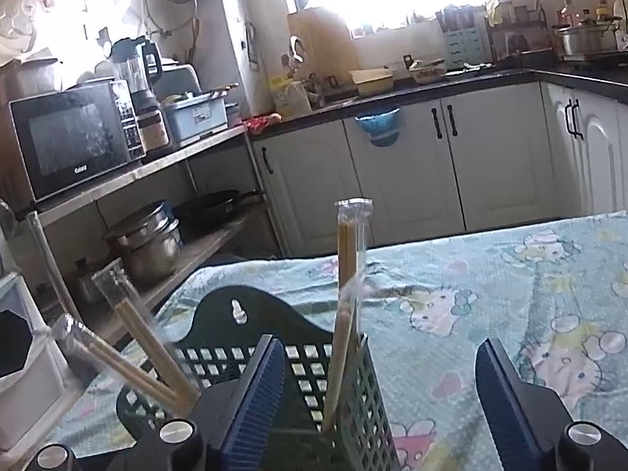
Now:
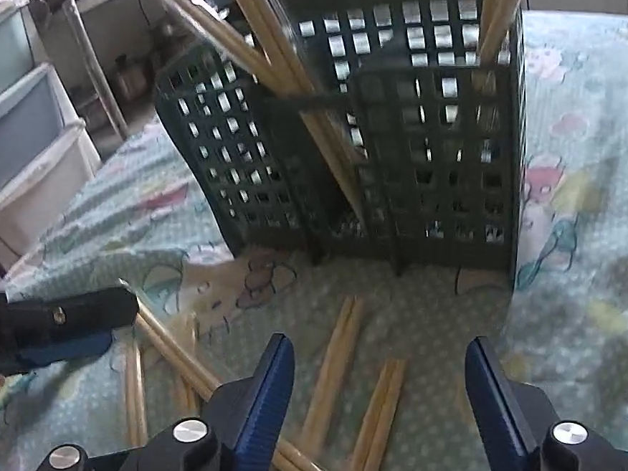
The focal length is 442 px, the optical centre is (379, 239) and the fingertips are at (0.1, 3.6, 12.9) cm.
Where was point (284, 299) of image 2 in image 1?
out of view
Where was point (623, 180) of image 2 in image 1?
[483, 439]
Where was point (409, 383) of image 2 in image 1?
out of view
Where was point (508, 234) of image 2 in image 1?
out of view
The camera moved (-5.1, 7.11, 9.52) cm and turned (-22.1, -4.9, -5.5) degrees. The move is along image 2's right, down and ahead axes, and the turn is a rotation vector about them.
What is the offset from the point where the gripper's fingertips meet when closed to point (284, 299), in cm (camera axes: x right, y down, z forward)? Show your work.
Match in image 1: out of view, so can't triangulate
Depth by eye ≈ 22.2 cm
Right of the camera ≈ -4.9 cm
Down from the camera ≈ 3.1 cm
From the fingertips = (right, down, depth) − fingertips = (-4.9, 3.1, 22.2) − (0.1, 3.6, 12.9) = (-5.0, -0.5, 9.3) cm
Between the fingers? no
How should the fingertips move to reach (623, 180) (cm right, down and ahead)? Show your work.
Match in image 1: (483, 439)
Lens distortion: too large to triangulate
Depth by eye ≈ 23.4 cm
Right of the camera ≈ 14.6 cm
Down from the camera ≈ -3.6 cm
From the fingertips = (right, down, depth) − fingertips = (14.6, -3.6, 23.4) − (0.1, 3.6, 12.9) = (14.5, -7.2, 10.5) cm
Between the fingers? no
